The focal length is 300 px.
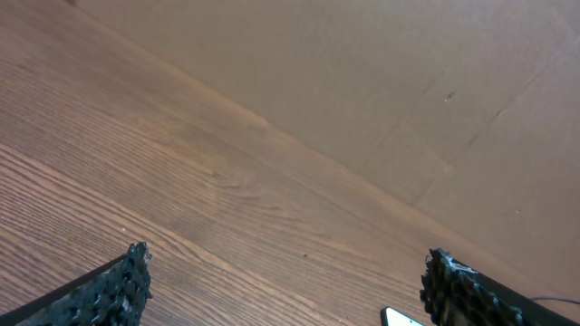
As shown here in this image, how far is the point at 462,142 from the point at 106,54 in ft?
2.24

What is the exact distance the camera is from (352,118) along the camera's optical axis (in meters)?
0.60

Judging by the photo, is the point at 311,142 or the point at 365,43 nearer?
the point at 365,43

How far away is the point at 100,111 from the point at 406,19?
19.94 inches

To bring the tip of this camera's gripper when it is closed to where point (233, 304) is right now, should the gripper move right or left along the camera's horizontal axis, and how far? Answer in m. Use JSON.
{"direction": "left", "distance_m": 0.051}

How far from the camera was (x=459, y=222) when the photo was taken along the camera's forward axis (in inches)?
26.40

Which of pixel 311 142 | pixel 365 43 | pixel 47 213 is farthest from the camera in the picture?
pixel 311 142

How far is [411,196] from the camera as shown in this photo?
657 millimetres

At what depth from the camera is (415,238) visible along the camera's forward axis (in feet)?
1.80

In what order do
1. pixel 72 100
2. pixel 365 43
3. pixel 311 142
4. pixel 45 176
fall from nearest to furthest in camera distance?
pixel 45 176 < pixel 72 100 < pixel 365 43 < pixel 311 142

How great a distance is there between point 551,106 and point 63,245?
757 mm

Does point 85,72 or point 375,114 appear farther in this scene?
point 375,114

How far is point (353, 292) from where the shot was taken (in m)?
0.35

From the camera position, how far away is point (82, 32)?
0.51 meters

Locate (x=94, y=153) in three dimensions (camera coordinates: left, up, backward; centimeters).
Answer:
(21.2, 1.1, -31.6)

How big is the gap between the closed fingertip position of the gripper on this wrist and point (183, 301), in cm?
19.0

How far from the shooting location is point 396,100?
22.65 inches

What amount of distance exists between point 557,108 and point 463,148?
17.3cm

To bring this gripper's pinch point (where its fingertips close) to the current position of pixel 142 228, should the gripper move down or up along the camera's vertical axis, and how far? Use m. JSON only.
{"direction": "down", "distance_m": 0.027}

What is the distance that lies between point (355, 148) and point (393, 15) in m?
0.26

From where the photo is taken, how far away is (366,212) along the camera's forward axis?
0.53 metres

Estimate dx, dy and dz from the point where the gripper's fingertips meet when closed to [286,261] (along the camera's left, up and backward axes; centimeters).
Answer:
(0.4, -7.8, -24.3)

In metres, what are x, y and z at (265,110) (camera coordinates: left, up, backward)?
(0.052, 0.112, -0.617)

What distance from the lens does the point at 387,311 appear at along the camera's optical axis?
34.6 centimetres

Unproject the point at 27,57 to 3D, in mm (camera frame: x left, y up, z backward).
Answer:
(348, 141, -385)

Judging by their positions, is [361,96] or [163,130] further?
[361,96]

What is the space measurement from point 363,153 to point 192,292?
0.47 m
